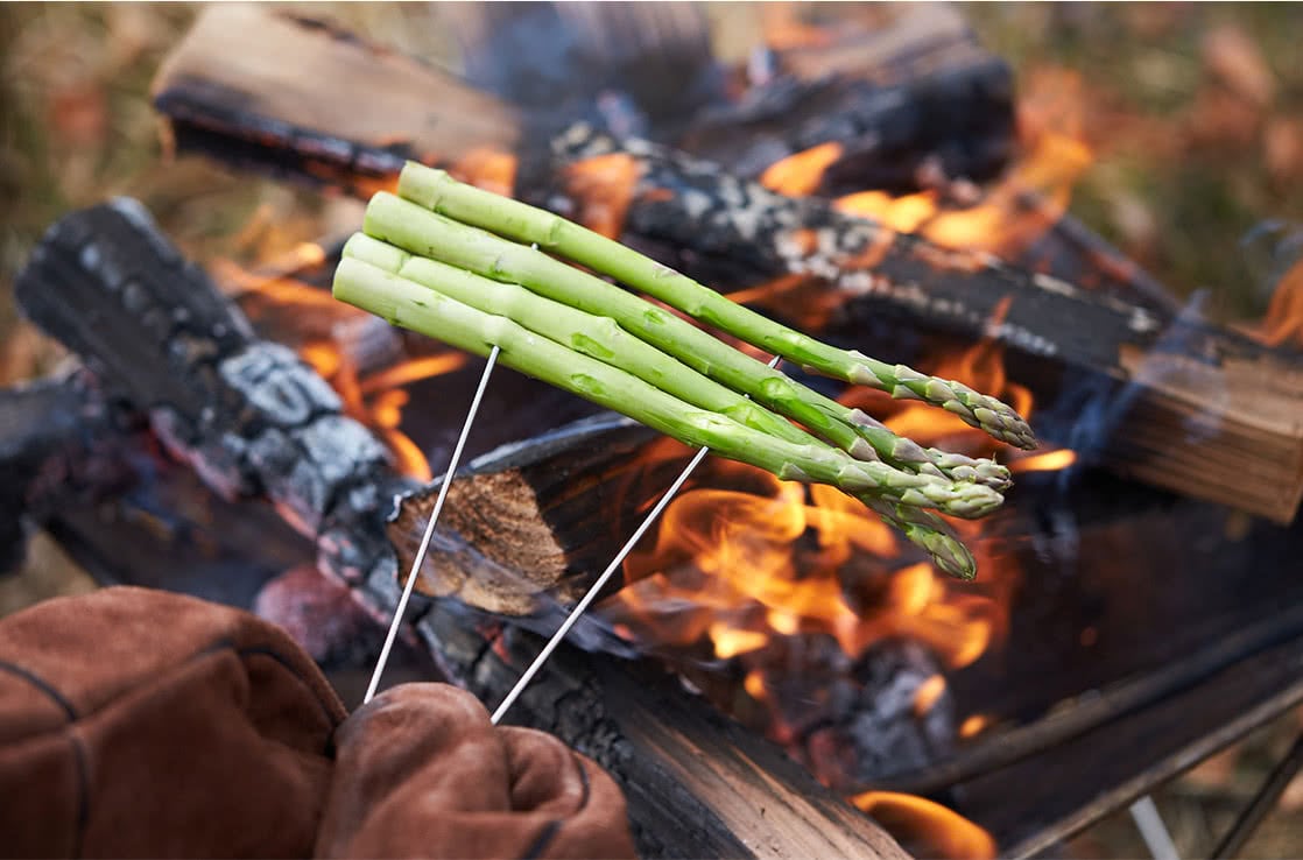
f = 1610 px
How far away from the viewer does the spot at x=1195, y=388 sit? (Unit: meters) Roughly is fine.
0.51 meters or so.

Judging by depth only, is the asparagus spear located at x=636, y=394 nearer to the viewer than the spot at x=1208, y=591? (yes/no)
Yes

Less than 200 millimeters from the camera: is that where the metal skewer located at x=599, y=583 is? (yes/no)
No

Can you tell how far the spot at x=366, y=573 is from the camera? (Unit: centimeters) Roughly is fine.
I'd estimate 51 centimeters.

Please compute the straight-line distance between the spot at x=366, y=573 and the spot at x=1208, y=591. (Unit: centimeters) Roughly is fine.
Looks like 32 centimeters.

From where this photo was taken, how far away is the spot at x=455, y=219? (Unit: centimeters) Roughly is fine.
It's 49 centimeters away.

